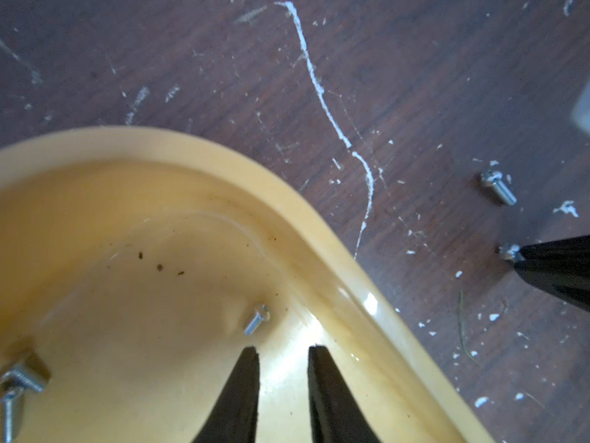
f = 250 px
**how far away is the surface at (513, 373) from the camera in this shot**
0.15 m

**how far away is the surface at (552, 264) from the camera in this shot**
0.12 m

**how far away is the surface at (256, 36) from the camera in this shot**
0.11 m

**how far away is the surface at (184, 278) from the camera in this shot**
0.11 m

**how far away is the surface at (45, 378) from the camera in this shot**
0.10 m

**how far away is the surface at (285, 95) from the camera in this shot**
0.11 m

